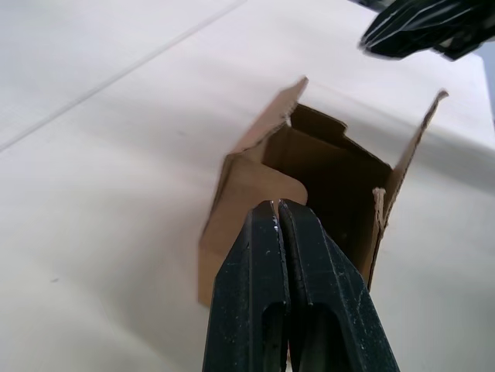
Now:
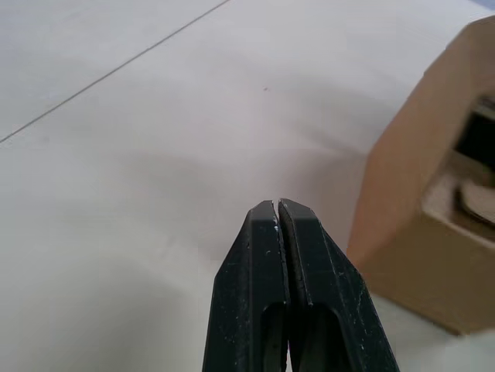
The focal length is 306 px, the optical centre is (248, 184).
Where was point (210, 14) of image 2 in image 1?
[137, 65]
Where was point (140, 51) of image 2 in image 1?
[60, 108]
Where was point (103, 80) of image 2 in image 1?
[19, 139]
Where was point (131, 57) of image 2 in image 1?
[50, 115]
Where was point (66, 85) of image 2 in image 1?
out of view
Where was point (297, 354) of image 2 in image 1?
on the gripper
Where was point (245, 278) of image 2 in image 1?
on the gripper
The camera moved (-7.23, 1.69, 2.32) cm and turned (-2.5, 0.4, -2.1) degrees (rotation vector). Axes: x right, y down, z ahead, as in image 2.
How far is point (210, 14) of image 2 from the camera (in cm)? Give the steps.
Same point in image 1: (137, 65)
Lens distortion: small
Corrected for the turn = (137, 65) rotated by (2.5, -0.4, 2.1) degrees = (137, 45)
Shift in x = 137 − 210 = -73 px
Pixels from centre = 137 − 248 = -111 px
Depth = (focal length × move right − pixels from centre × move ahead) / shift = (306 × (-7.23) − (-111) × 2.32) / (-73) = (-2212.38 − (-257.52)) / (-73) = -1954.86 / (-73) = 26.8 cm
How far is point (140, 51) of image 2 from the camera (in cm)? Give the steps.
Same point in image 1: (60, 108)
Lens distortion: small
Corrected for the turn = (60, 108) rotated by (2.5, -0.4, 2.1) degrees = (58, 86)
Shift in x = 58 − 140 = -82 px
Pixels from centre = 58 − 248 = -190 px
Depth = (focal length × move right − pixels from centre × move ahead) / shift = (306 × (-7.23) − (-190) × 2.32) / (-82) = (-2212.38 − (-440.8)) / (-82) = -1771.58 / (-82) = 21.6 cm
